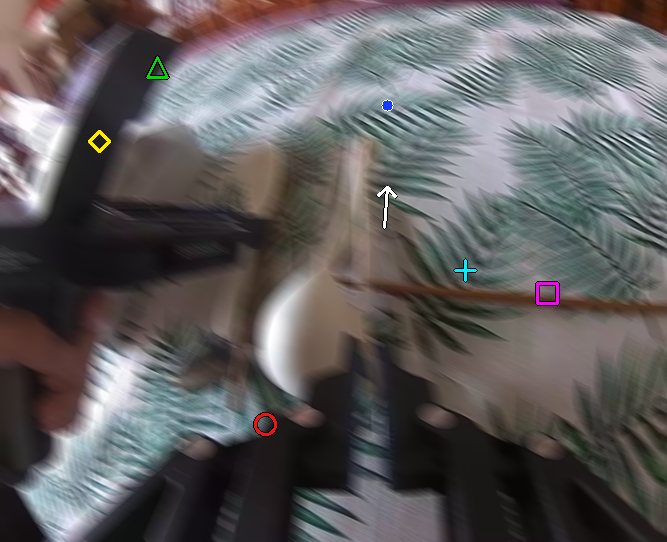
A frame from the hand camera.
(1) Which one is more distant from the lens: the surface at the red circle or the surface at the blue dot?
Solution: the surface at the blue dot
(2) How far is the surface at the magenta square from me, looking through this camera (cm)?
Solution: 15.2 cm
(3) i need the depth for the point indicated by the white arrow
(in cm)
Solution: 22.5 cm
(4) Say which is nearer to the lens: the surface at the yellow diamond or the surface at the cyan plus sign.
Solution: the surface at the yellow diamond
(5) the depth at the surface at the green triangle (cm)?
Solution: 10.5 cm
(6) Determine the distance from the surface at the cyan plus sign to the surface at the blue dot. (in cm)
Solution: 18.4 cm
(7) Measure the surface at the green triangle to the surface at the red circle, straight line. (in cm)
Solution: 12.9 cm
